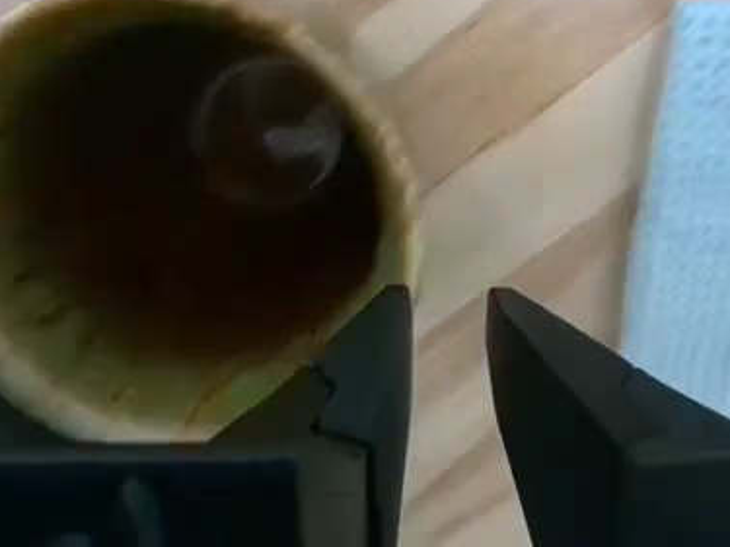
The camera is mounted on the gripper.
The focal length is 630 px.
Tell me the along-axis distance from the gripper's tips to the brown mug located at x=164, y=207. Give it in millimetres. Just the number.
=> 93
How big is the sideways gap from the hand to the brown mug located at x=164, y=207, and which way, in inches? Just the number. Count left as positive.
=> +3.3
